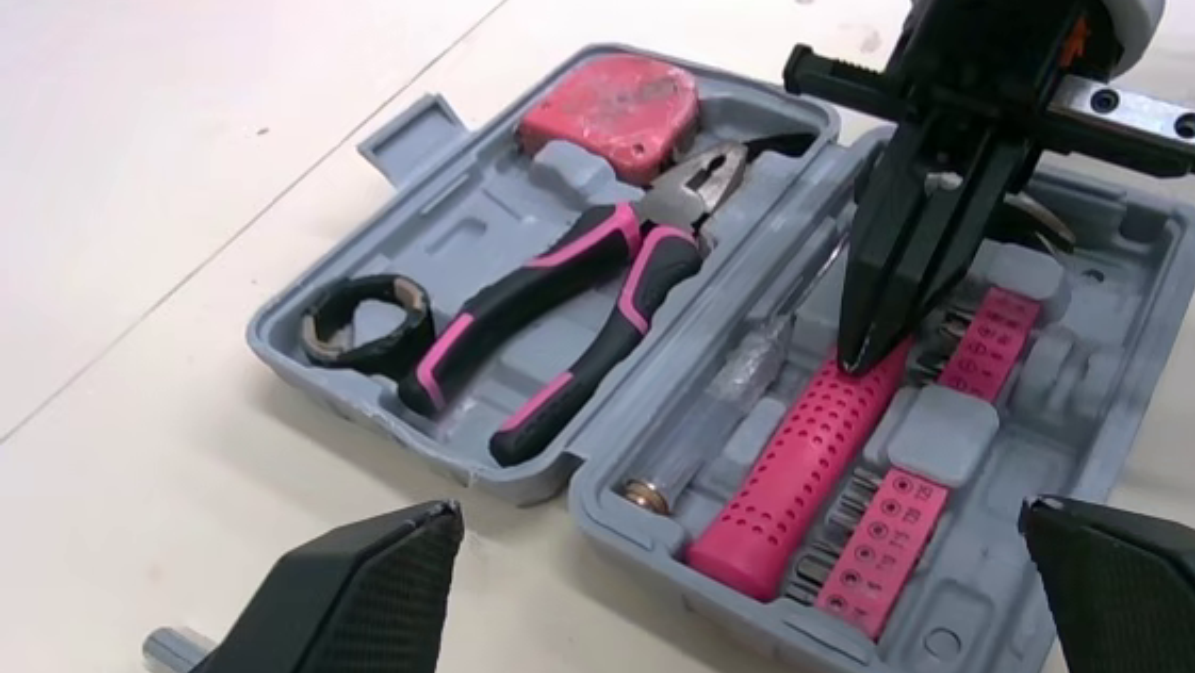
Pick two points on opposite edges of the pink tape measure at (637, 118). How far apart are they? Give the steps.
Physical span: about 6.0 cm
Edges: (548, 92), (689, 134)
Apparent span = sqrt((689 - 548)^2 + (134 - 92)^2) = 147 px
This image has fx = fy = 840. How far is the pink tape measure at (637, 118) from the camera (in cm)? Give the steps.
Depth = focal length * physical span / apparent span = 840 * 6.0 / 147 = 34.3 cm
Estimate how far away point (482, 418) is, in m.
0.253
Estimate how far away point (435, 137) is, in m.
0.314
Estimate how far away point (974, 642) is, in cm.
19.0
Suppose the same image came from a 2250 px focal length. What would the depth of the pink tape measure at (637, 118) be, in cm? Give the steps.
Depth = focal length * physical span / apparent span = 2250 * 6.0 / 147 = 91.8 cm
